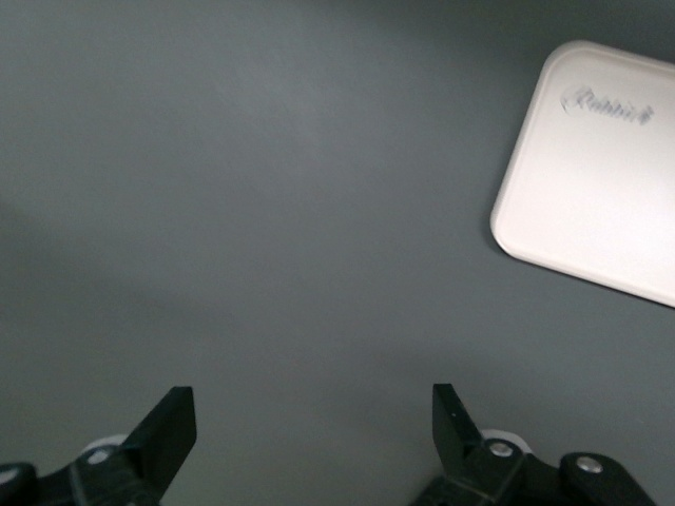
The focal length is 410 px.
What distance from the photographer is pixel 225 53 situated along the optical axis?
45.4cm

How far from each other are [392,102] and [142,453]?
40.8 centimetres

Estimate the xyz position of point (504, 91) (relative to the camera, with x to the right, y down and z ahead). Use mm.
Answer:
(171, -174, 425)

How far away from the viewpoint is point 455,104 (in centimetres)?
43.2

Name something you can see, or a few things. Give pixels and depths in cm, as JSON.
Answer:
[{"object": "tray", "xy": [601, 180], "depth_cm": 41.7}]

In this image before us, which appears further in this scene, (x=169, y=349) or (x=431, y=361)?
(x=169, y=349)

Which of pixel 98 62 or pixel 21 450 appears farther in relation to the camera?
pixel 21 450

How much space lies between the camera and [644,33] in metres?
0.406

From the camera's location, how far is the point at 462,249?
44.3cm

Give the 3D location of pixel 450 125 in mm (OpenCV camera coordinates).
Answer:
(117, -140, 434)

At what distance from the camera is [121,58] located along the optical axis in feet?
1.536

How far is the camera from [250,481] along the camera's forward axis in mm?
491

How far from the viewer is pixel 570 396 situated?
44.2 centimetres

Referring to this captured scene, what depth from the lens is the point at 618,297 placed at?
16.88 inches

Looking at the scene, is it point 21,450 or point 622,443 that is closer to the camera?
point 622,443

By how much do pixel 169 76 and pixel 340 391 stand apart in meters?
0.411

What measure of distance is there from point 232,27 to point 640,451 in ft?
2.112

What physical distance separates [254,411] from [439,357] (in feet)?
0.740
